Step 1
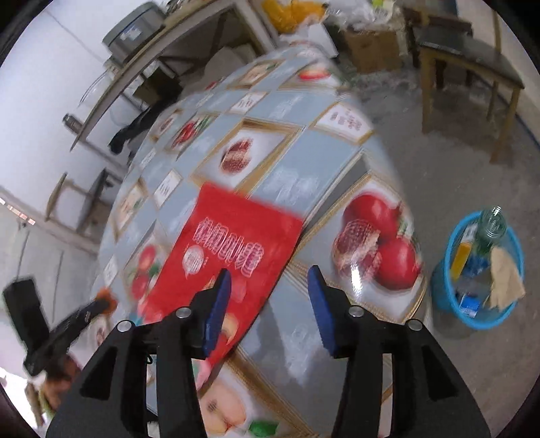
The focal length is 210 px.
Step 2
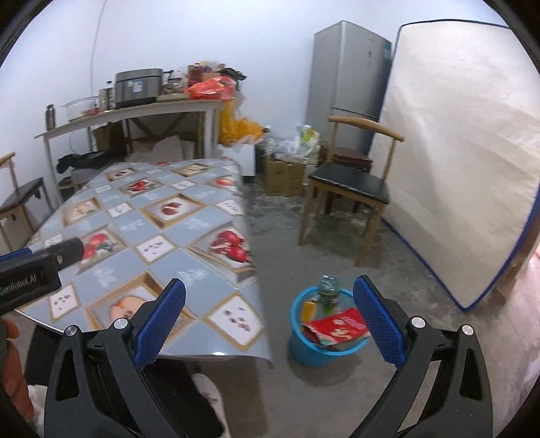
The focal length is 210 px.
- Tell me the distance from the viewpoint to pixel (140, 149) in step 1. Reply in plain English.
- The camera is separated from pixel (140, 149) in step 1 by 52.9 cm.
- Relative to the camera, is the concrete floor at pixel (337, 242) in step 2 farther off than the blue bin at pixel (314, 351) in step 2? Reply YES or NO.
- YES
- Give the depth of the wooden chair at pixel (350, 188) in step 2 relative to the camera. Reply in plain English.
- The wooden chair at pixel (350, 188) in step 2 is at a depth of 86.1 cm.
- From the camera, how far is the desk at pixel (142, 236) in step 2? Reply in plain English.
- Looking through the camera, the desk at pixel (142, 236) in step 2 is about 35.6 cm away.
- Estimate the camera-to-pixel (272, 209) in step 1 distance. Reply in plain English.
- Along the camera's viewing axis, pixel (272, 209) in step 1 is 18.4 cm out.
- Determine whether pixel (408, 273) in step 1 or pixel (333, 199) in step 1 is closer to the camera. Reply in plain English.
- Of pixel (333, 199) in step 1 and pixel (408, 273) in step 1, the one nearer the lens is pixel (408, 273) in step 1.
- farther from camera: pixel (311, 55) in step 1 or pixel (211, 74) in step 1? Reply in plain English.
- Given pixel (311, 55) in step 1 and pixel (211, 74) in step 1, the farther one from the lens is pixel (211, 74) in step 1.
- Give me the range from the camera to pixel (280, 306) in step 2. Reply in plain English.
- Measured from the camera, pixel (280, 306) in step 2 is 78.6 cm away.
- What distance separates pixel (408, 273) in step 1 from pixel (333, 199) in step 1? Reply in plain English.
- From pixel (408, 273) in step 1 to pixel (333, 199) in step 1 it is 8.6 cm.
